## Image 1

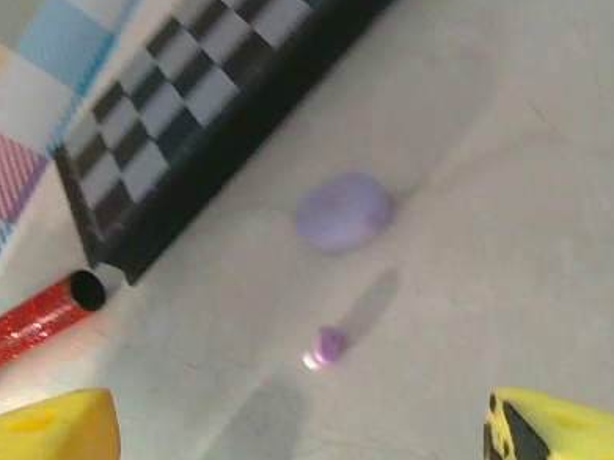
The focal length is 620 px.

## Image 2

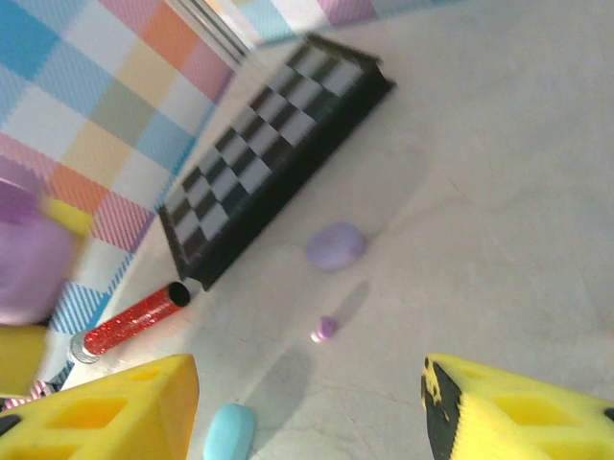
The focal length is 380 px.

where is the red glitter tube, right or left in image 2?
left

